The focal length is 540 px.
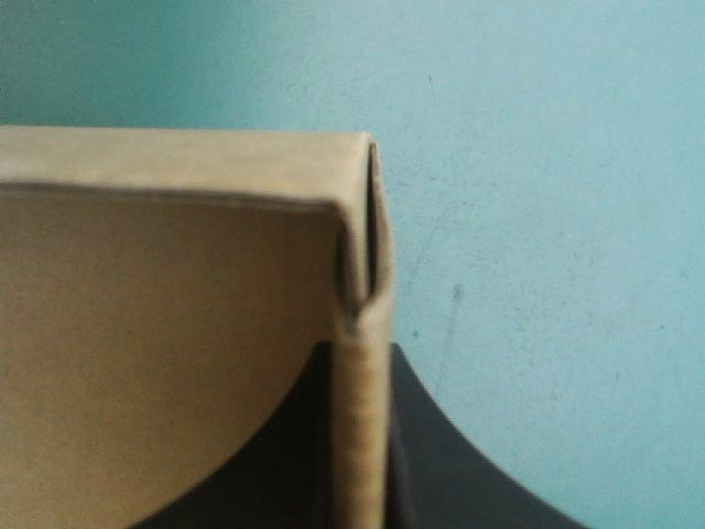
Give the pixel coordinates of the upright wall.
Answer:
(362, 442)

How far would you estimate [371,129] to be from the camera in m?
0.362

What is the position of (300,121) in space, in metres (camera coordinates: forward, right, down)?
(0.360, -0.034, -0.078)

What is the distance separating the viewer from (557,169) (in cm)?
36.3

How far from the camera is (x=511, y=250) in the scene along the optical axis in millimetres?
354

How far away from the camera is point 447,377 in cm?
34.1

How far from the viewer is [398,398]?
3.67 inches

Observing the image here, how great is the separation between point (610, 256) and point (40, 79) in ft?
1.271

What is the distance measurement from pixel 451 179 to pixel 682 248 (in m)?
0.157

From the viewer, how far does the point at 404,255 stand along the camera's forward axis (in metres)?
0.351

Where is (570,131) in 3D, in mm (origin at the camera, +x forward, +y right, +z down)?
(367, 147, -72)

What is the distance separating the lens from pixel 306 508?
62mm

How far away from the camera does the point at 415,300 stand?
1.139 feet

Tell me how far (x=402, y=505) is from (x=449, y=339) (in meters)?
0.286

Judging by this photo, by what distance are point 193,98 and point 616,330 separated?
1.021 ft
